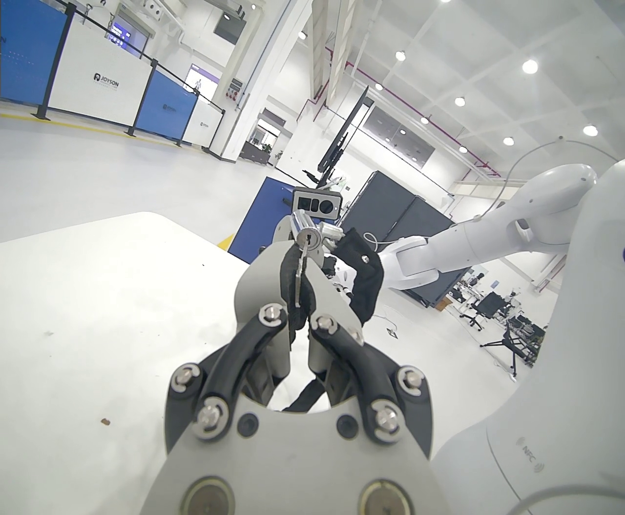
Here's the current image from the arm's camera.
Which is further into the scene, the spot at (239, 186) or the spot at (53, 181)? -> The spot at (239, 186).
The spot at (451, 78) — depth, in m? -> Roughly 5.29 m.
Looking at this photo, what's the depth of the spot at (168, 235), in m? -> Roughly 0.62 m.
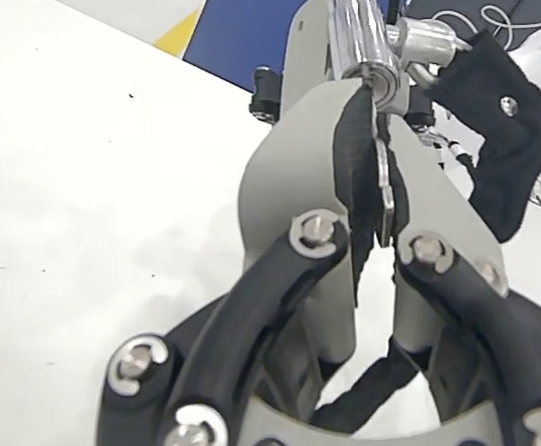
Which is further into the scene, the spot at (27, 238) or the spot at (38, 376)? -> The spot at (27, 238).
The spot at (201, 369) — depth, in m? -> Roughly 0.08 m.
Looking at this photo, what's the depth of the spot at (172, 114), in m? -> Roughly 0.57 m.
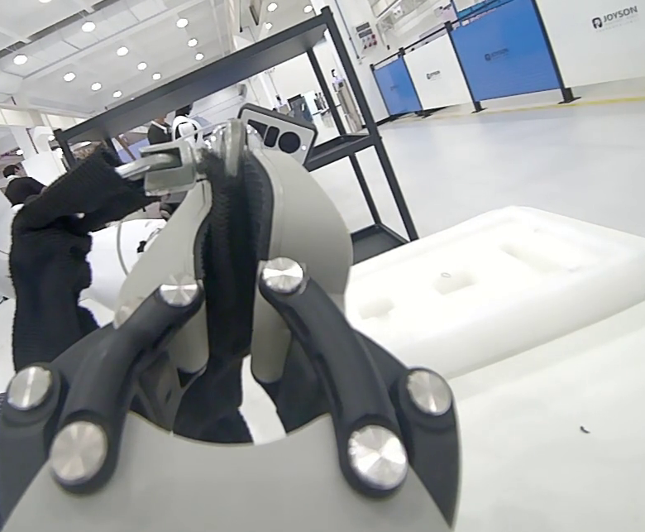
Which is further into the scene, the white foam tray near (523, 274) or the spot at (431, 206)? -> The spot at (431, 206).
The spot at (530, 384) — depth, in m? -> Roughly 0.38 m.
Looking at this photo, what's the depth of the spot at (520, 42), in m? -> Roughly 3.92 m.
